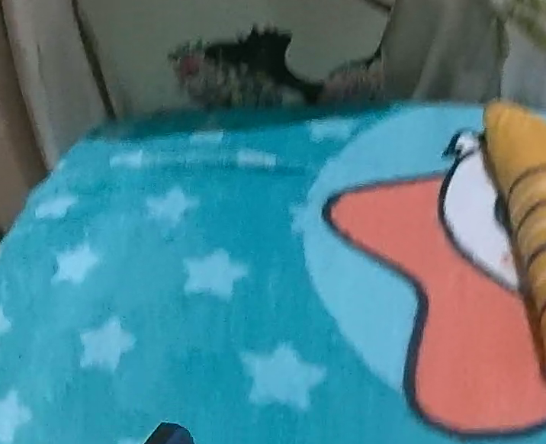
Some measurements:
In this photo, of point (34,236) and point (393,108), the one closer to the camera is point (34,236).
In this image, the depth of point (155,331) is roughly 13.9 inches.
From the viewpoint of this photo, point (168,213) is 18.2 inches away.
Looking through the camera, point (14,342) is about 14.8 inches away.
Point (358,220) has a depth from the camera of 16.0 inches.
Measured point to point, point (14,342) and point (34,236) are 5.4 inches apart.
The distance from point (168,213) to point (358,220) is 7.5 inches.
